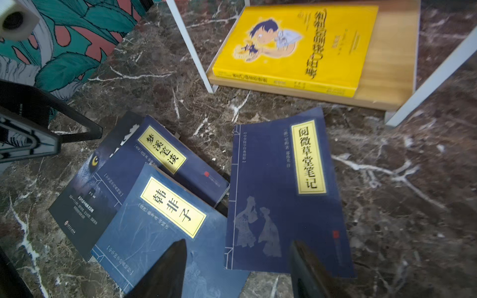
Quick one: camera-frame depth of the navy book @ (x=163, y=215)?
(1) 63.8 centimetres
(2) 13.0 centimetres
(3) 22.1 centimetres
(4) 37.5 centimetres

(3)

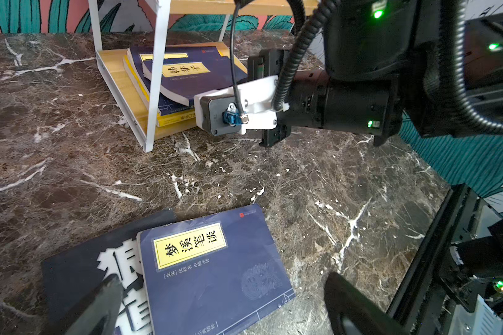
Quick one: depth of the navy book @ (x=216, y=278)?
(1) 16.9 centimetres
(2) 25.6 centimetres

(2)

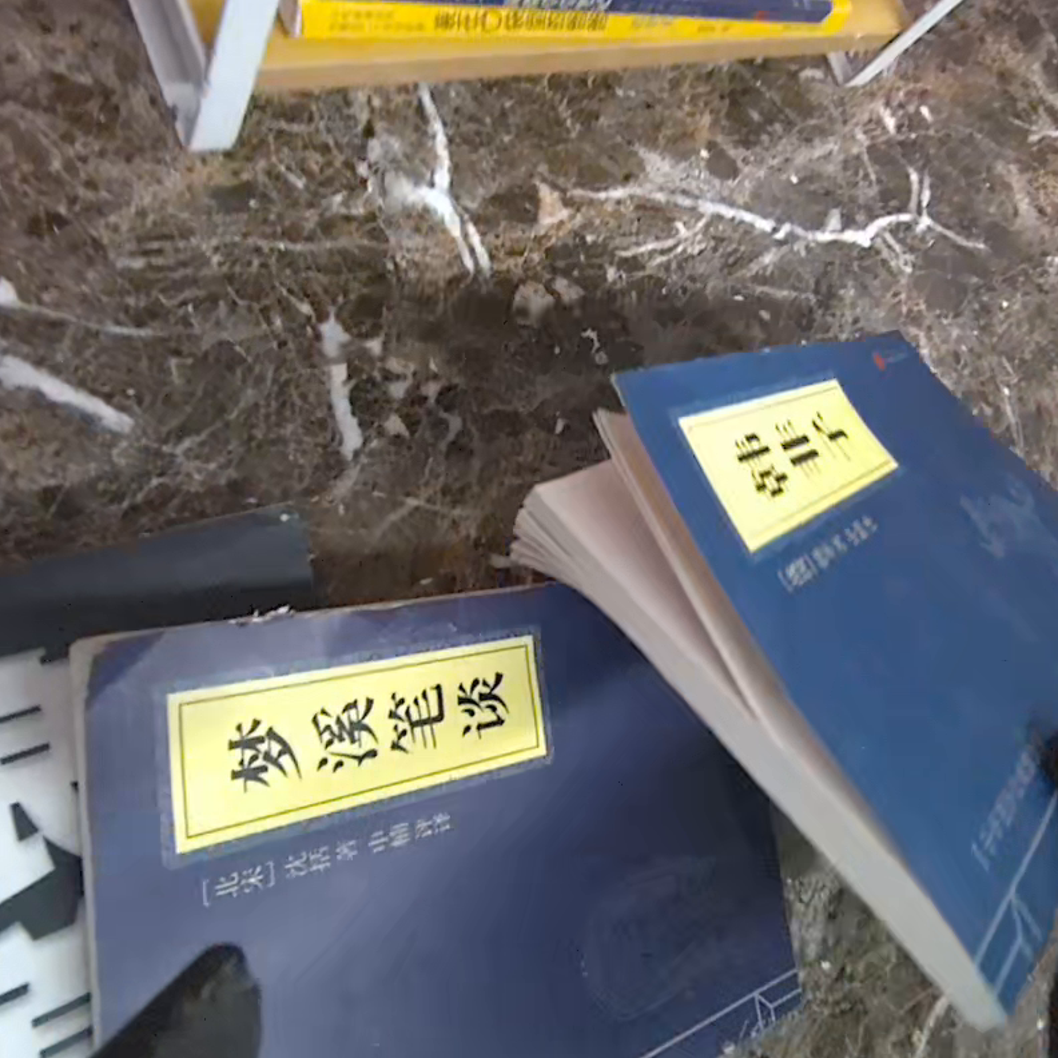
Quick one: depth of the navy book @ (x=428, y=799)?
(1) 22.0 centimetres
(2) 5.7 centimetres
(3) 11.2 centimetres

(1)

